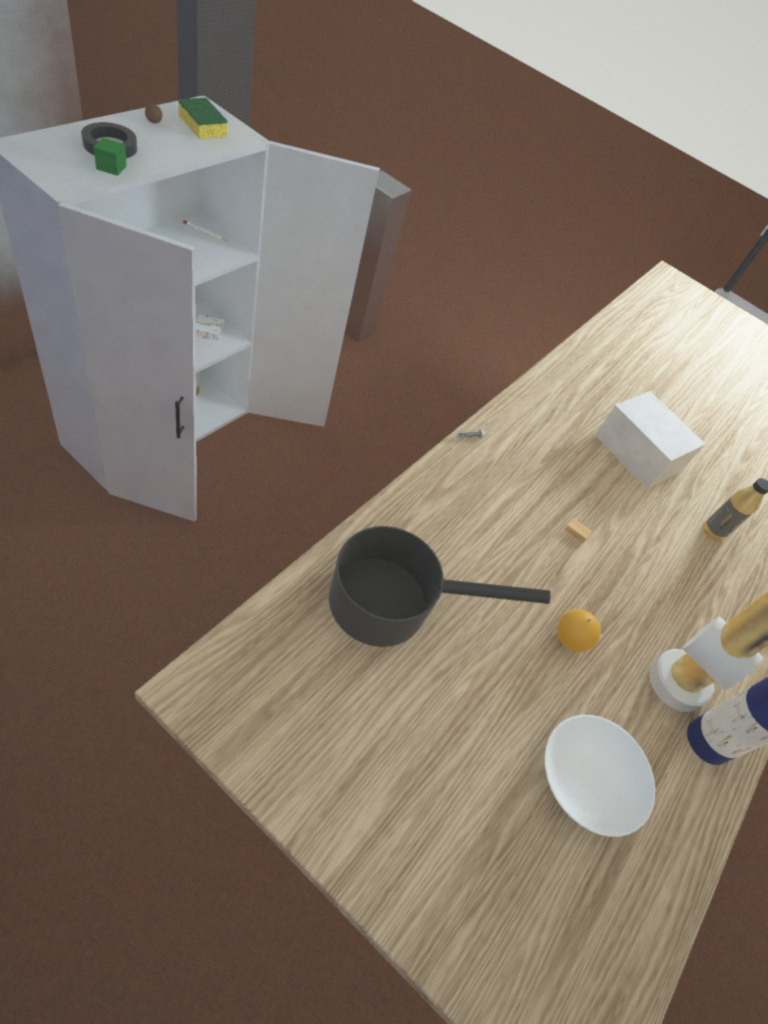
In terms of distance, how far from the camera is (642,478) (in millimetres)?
1401

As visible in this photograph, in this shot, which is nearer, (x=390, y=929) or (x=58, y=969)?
(x=390, y=929)

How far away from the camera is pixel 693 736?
1.06 metres

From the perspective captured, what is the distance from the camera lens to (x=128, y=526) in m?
2.02

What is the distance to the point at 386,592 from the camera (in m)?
1.11

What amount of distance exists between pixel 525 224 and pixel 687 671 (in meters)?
3.17

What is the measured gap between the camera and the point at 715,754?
40.77 inches

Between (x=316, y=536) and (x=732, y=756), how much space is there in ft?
4.53

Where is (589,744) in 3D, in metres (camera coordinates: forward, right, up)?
(1.025, 0.316, -0.358)

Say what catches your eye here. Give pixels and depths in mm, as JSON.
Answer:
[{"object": "pot", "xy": [398, 586], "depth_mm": 1123}, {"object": "box", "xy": [648, 439], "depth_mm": 1356}]

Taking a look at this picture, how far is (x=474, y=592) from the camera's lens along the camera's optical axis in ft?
3.39

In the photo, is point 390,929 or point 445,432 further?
point 445,432

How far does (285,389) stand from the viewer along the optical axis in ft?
7.52

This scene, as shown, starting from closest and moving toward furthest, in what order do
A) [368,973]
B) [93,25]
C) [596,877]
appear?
[596,877]
[368,973]
[93,25]

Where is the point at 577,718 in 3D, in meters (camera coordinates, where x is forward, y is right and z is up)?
(1.010, 0.293, -0.313)

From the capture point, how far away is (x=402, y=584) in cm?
112.7

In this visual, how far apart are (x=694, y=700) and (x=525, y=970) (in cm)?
48.9

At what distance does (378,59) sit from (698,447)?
4.38m
